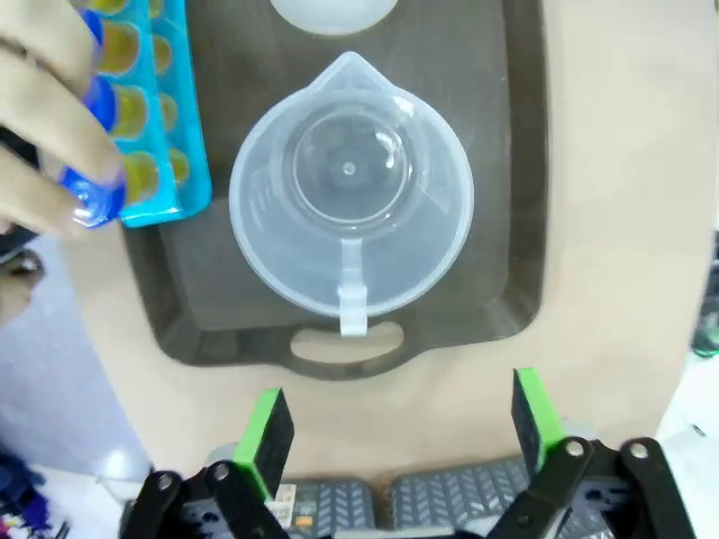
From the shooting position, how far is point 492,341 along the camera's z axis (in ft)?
1.061

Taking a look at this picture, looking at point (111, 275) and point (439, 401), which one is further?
point (439, 401)

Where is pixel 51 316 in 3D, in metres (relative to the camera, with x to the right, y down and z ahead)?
(-1.254, 0.162, 1.296)

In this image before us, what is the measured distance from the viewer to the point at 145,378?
1.072ft

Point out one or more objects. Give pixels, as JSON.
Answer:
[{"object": "beaker", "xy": [349, 198]}]

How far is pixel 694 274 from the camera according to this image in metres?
0.310

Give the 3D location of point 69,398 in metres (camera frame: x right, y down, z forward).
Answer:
(-1.328, 0.553, 1.446)

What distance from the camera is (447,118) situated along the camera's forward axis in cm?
24.9

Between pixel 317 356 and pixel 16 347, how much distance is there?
1872 mm

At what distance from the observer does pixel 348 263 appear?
0.715 ft

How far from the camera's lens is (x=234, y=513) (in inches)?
3.13

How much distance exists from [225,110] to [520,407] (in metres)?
0.238

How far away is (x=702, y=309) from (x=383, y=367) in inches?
20.36

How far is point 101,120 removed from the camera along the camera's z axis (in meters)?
0.140

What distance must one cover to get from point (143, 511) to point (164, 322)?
0.225 metres

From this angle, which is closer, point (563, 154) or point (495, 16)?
point (495, 16)

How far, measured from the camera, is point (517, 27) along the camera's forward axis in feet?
0.708

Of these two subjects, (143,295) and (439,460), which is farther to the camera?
(439,460)
